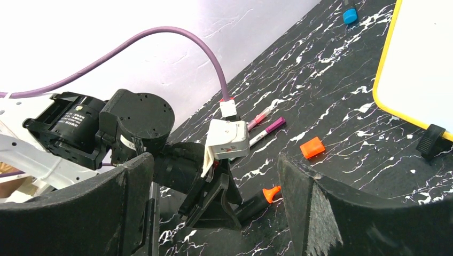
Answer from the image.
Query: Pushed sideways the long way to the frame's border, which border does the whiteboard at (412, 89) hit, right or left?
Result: left
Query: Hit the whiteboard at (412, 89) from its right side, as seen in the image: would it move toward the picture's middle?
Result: yes
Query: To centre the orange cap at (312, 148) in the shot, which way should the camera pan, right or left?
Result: right
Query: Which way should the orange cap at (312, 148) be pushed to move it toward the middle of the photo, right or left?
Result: left
